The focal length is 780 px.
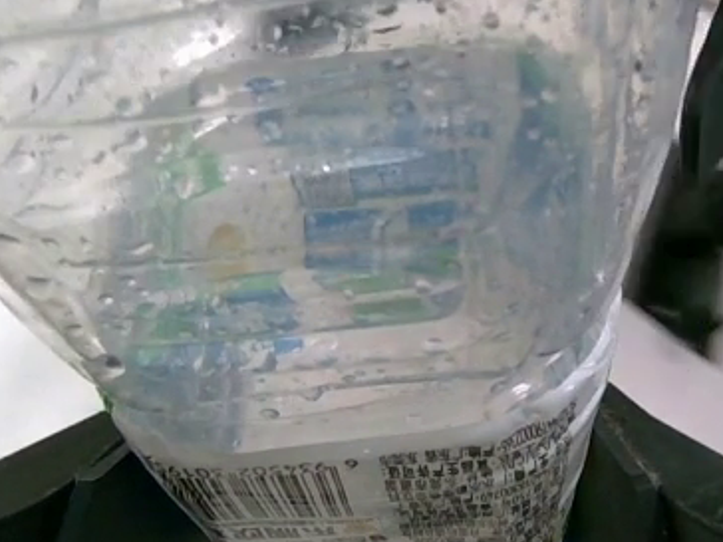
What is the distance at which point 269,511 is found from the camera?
0.093 metres

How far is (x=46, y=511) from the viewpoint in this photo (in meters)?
0.080

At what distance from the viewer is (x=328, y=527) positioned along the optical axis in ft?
0.316

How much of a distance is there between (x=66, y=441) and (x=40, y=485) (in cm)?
1.6

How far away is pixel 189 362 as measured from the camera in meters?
0.079

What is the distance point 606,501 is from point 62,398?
0.391 metres

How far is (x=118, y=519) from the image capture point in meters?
0.096

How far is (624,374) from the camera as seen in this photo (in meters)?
0.616

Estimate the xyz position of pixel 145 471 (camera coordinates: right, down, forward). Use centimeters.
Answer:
(-2.8, 2.6, 10.4)

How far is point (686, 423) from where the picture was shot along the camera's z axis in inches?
24.79

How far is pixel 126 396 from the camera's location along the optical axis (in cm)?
8.2

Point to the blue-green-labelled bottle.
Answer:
(314, 215)

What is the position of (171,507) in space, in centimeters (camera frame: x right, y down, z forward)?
(-2.7, 3.4, 11.3)
